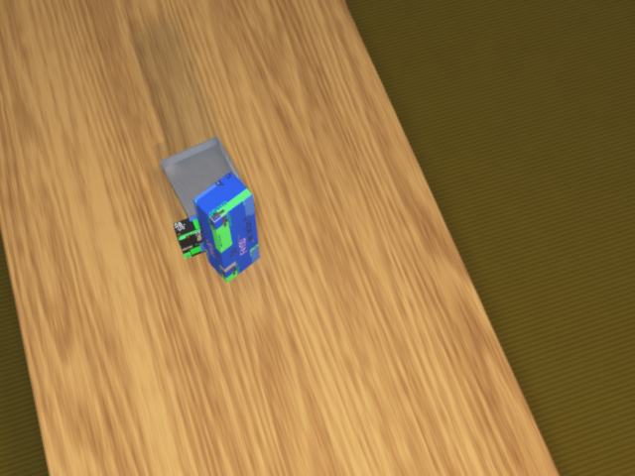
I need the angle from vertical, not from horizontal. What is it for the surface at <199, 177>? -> Around 90°
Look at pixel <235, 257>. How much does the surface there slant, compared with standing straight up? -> Around 0°
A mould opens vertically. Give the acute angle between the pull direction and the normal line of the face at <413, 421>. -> Around 0°
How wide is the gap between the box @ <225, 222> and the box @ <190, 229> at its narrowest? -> Around 0.4 inches
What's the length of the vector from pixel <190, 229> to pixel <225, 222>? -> Around 4.1 inches
